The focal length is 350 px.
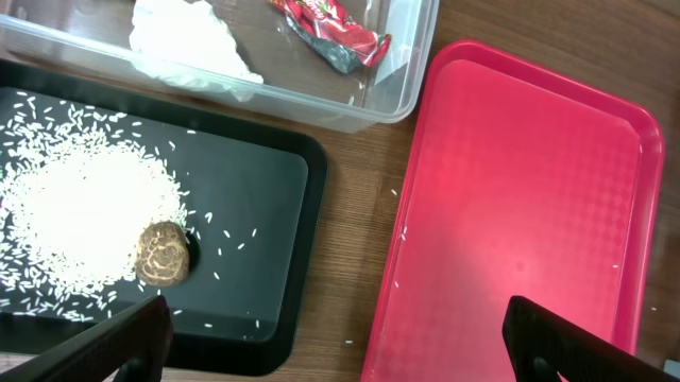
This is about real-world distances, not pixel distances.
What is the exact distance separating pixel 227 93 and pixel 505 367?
36.5 centimetres

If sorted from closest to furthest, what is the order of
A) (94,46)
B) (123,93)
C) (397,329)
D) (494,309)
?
(94,46)
(123,93)
(397,329)
(494,309)

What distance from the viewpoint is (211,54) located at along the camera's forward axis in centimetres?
27.0

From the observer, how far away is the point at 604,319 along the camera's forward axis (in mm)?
376

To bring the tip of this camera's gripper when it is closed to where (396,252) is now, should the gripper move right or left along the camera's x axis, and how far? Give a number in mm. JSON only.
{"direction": "right", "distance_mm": 54}

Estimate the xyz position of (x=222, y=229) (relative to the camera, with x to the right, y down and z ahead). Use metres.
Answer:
(-0.098, 0.031, 0.287)

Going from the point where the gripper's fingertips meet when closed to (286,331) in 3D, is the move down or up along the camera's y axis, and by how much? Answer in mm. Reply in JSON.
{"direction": "down", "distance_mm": 82}

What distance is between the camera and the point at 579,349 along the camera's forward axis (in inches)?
2.63

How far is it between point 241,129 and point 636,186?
0.439 m

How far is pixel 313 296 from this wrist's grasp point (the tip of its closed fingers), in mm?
221

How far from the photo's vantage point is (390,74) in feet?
0.903

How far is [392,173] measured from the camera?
32.9 centimetres

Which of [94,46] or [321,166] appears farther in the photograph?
[321,166]

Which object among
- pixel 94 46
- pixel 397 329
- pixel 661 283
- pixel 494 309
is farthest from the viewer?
pixel 661 283

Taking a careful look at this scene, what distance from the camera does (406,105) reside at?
22.6 cm

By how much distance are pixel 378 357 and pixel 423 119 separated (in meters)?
0.227

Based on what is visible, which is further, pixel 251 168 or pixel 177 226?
pixel 251 168

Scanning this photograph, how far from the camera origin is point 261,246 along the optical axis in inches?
11.61

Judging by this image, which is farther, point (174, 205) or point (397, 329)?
point (397, 329)

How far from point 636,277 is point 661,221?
8.4 cm

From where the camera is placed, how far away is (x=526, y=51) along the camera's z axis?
0.370 meters

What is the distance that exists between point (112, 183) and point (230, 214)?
0.093 metres

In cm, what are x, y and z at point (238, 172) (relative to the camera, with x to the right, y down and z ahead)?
(-8.6, -1.7, 29.2)

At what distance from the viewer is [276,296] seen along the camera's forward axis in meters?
0.297

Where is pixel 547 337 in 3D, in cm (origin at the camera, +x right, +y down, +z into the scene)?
(4.6, 3.3, 7.6)

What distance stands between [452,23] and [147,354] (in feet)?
1.236

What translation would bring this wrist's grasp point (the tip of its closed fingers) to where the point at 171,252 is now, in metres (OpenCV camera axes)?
(-0.124, 0.011, 0.159)
